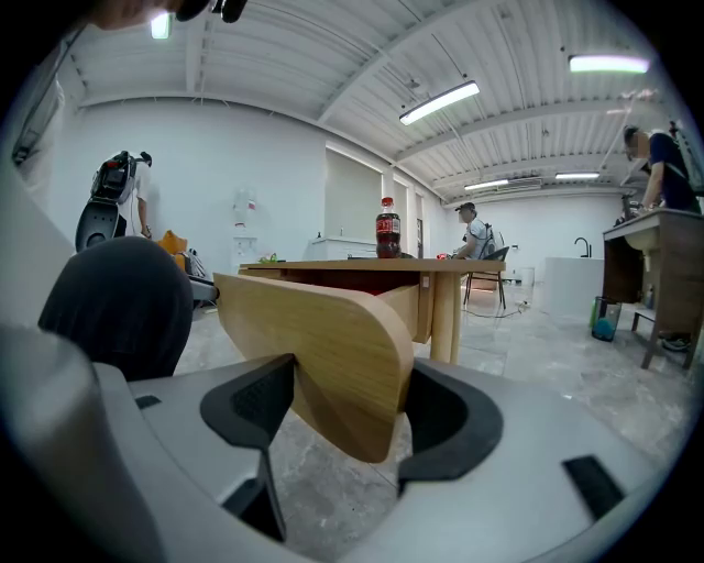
Q1. depth from camera for the surface at [321, 263]
A: 0.3 metres B: 0.6 metres
A1. A

Q2. Between the surface at [387, 208] and the surface at [228, 252], what's closest to the camera?
A: the surface at [387, 208] B: the surface at [228, 252]
A2. A

Q3. What's the range from the camera to the surface at [420, 165]?
A: 3.5 metres B: 7.6 metres C: 1.6 metres D: 0.8 metres
A3. A

Q4. how far the surface at [228, 252] from the surface at [435, 225]
A: 7.9 metres B: 5.3 metres
A4. B

Q5. depth of the surface at [216, 170]
A: 1.5 metres B: 3.2 metres C: 2.1 metres D: 1.0 metres
A5. A

